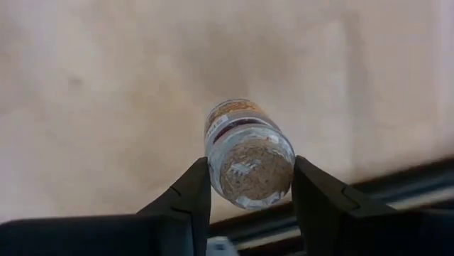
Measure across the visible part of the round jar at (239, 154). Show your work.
True span ≈ 3.6 cm
Opposite edges: (208, 161), (291, 145)
Span in the image = √((291 - 208)² + (161 - 145)²) = 85 px
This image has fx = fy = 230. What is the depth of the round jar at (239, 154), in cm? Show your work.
Depth = focal length × true span / span in the image = 230 × 3.6 / 85 = 9.7 cm
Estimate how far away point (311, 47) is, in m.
0.172
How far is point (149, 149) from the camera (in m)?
0.214
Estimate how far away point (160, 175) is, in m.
0.227
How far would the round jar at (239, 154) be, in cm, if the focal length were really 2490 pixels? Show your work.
Depth = focal length × true span / span in the image = 2490 × 3.6 / 85 = 105.5 cm
